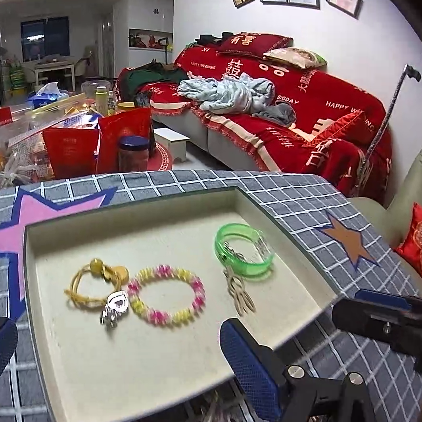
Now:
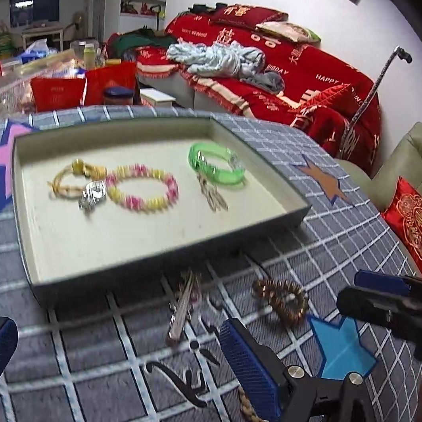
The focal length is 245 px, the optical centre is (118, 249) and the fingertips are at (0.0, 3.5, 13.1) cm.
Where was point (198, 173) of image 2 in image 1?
[225, 267]
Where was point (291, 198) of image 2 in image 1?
[322, 288]
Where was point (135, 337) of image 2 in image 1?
out of view
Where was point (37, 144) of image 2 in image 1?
[51, 233]
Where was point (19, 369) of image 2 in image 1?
out of view
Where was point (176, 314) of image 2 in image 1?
out of view
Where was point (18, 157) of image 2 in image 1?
[30, 249]
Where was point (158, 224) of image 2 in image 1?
[183, 341]
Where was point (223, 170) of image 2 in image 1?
[251, 261]
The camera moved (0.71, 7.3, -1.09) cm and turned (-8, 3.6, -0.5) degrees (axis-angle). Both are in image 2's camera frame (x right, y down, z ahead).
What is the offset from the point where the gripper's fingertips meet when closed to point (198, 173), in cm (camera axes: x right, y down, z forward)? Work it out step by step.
Same point in image 1: (225, 267)
Lens distortion: too large to triangulate
Depth by eye ≈ 26.4 cm
Right of the camera ≈ 9.3 cm
Down from the camera ≈ -8.8 cm
From the fingertips = (right, down, depth) - fingertips = (9.3, -8.8, 26.4) - (0.0, 3.5, 13.1) = (9.3, -12.3, 13.3) cm
If I closed now, would that point be between the fingertips? no
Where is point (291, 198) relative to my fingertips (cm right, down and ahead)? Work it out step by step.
Same point in image 1: (322, 288)
Lens distortion: too large to triangulate
Depth by eye ≈ 23.6 cm
Right of the camera ≈ 20.7 cm
Down from the camera ≈ -6.1 cm
From the fingertips = (right, down, depth) - fingertips = (20.7, -6.1, 23.6) - (0.0, 3.5, 13.1) = (20.7, -9.6, 10.5) cm
If I closed now, would that point be between the fingertips? no
